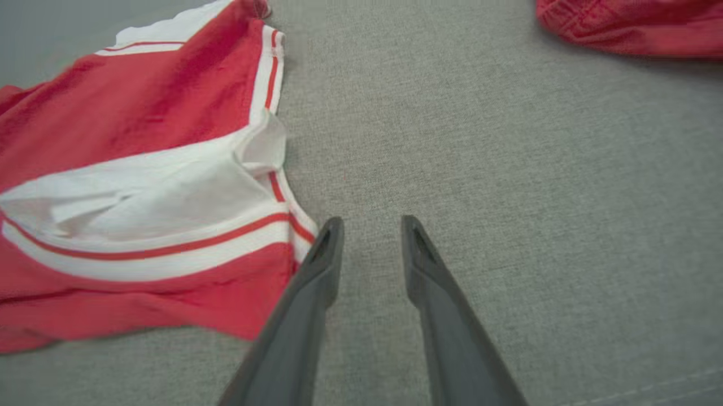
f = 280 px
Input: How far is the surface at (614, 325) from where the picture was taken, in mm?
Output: 99 mm
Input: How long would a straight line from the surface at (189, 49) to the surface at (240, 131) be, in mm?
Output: 89 mm
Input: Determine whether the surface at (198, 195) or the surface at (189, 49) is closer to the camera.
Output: the surface at (198, 195)
